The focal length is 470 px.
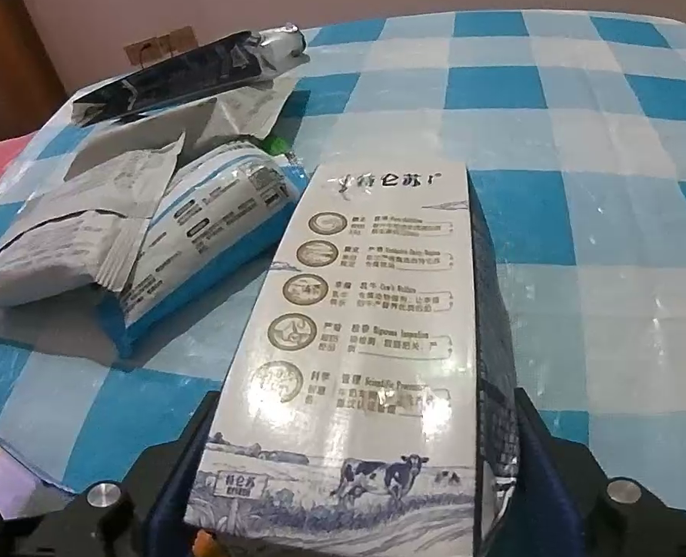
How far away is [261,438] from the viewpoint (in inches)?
3.49

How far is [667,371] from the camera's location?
0.121 meters

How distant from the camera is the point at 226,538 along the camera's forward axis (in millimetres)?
79

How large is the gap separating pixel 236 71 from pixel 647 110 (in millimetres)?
237

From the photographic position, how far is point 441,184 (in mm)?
145

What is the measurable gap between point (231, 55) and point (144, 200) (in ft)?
0.388

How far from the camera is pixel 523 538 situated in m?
0.102

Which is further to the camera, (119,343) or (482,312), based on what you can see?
(119,343)

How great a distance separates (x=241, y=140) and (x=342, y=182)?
8.9 centimetres

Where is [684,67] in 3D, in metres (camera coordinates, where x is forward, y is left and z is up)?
(0.237, -0.230, 0.145)

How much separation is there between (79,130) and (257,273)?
0.288m

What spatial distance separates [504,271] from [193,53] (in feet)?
0.727

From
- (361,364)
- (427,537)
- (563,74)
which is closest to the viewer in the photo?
(427,537)

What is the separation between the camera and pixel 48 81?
168.7 centimetres

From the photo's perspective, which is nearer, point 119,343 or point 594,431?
point 594,431

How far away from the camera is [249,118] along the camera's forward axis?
0.743 ft

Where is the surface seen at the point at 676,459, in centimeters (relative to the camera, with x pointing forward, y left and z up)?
(10.3, -9.4, -5.2)

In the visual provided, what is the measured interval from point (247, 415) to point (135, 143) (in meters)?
0.194

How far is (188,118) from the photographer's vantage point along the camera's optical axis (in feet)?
0.744

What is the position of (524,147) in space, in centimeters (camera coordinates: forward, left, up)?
(20.6, -8.5, 6.2)

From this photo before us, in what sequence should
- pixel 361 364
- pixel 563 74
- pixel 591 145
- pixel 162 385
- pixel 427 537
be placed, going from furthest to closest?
pixel 563 74, pixel 591 145, pixel 162 385, pixel 361 364, pixel 427 537

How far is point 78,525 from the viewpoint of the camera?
0.210 feet
